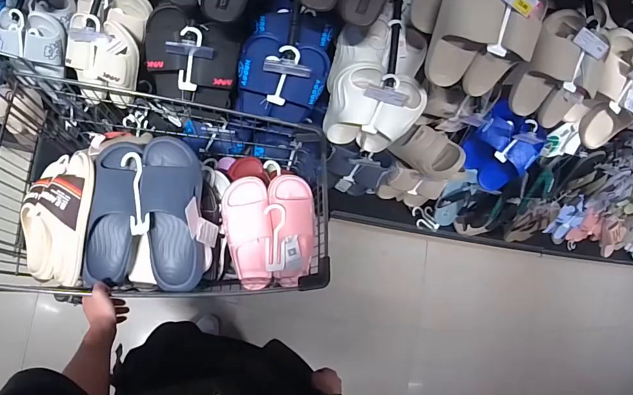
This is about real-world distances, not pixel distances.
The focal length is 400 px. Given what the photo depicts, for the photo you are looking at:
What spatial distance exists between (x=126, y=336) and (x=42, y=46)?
0.915 m

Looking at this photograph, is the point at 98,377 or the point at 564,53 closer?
the point at 98,377

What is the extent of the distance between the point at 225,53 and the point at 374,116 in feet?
1.199

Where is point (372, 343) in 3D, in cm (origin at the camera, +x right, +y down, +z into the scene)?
(25.3, 59.3, 153.9)

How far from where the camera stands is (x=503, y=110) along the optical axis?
0.979 meters

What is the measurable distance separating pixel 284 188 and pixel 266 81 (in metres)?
0.240

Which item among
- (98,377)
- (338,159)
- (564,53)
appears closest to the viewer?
(98,377)

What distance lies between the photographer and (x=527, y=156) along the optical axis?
996 millimetres

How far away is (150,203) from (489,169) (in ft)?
3.032

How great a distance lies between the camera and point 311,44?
851 millimetres

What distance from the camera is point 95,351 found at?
0.500 m

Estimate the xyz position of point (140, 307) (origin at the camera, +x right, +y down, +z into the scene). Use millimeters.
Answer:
(-612, 414, 1286)

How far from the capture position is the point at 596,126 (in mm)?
783

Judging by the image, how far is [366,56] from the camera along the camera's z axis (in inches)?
33.95

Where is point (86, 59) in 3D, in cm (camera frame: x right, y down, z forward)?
(-50.1, -30.8, 73.0)

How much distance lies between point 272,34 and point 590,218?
1.498 m

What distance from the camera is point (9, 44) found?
2.244ft

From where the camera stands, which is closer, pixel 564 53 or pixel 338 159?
pixel 564 53

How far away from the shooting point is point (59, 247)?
2.031ft

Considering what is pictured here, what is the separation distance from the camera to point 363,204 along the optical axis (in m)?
1.690

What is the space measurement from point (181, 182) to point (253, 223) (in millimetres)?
207

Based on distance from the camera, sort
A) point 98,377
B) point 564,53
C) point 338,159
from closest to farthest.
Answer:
point 98,377
point 564,53
point 338,159
